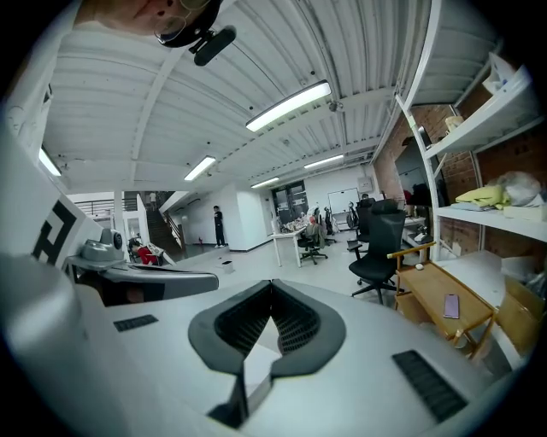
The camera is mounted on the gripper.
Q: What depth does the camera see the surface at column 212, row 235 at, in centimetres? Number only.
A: 542.3
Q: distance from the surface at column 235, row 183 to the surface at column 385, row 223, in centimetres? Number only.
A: 462.5
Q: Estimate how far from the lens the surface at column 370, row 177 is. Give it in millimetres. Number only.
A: 4071
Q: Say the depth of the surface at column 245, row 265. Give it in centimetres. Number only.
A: 329.5
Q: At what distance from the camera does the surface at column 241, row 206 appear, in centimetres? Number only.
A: 481.3
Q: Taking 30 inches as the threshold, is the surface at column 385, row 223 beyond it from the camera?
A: Yes
